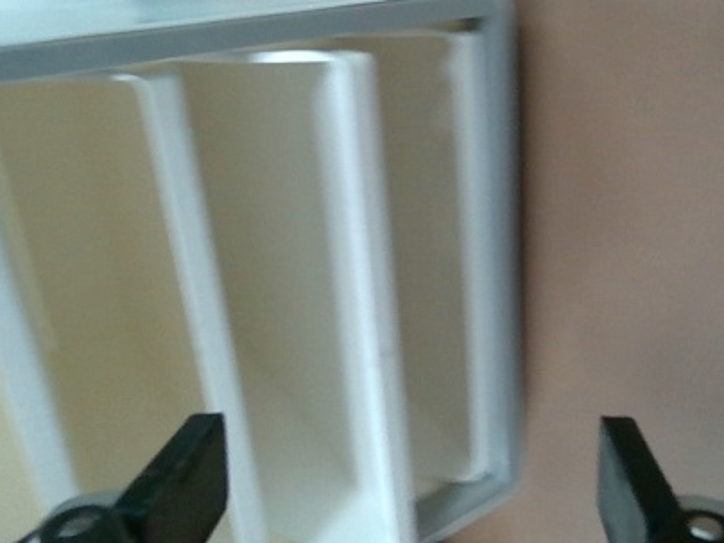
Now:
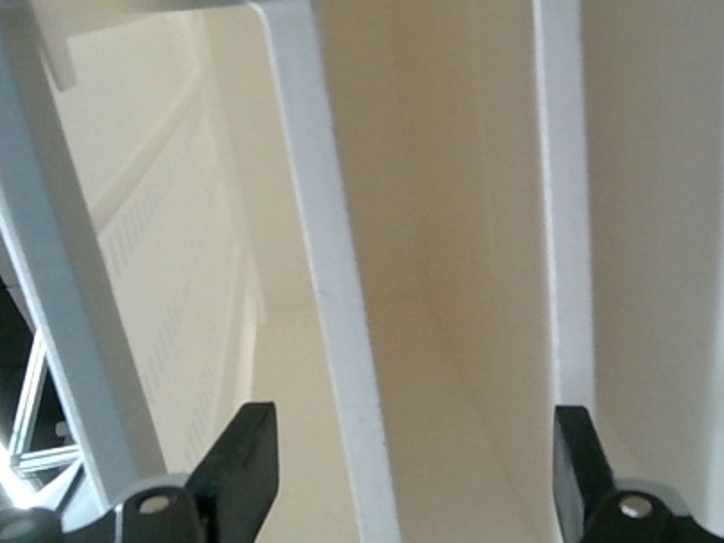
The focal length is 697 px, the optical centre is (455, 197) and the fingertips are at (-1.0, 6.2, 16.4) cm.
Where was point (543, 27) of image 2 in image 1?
[159, 119]
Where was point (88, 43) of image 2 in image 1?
out of view
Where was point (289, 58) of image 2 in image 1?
out of view
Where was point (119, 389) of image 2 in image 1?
out of view
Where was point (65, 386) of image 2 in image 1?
out of view
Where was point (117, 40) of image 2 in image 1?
out of view
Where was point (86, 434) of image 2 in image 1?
out of view
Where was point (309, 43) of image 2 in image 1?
out of view
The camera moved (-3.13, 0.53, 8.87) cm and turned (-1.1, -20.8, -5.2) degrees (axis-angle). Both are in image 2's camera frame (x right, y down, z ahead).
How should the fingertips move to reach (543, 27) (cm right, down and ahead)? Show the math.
In image 1: (159, 119)
Lens distortion: small
Without the rotation = (159, 119) rotated by (1.1, 20.8, 5.2) degrees = (435, 98)
Parallax in x = 435 - 543 = -108 px
Pixels from centre = 435 - 455 = -20 px
Depth = (focal length * move right - pixels from centre * move ahead) / parallax = (697 * (-3.13) - (-20) * 8.87) / (-108) = (-2181.61 - (-177.4)) / (-108) = -2004.21 / (-108) = 18.6 cm
Right of the camera = (x - centre x) * depth / focal length = (543 - 455) * 18.6 / 697 = 2.3 cm
Down from the camera = (y - centre y) * depth / focal length = (27 - 197) * 18.6 / 697 = -4.5 cm
Offset = (right, down, depth) - fingertips = (2.3, -4.5, 18.6) - (-1.0, 6.2, 16.4) = (3.3, -10.7, 2.2) cm
Between the fingers? no
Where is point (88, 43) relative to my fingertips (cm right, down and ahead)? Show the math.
In image 1: out of view, so can't triangulate
Depth ~ 19.1 cm
Right of the camera ~ -10.2 cm
Down from the camera ~ -4.3 cm
Offset = (right, down, depth) - fingertips = (-10.2, -4.3, 19.1) - (-1.0, 6.2, 16.4) = (-9.2, -10.5, 2.7) cm
Between the fingers? no
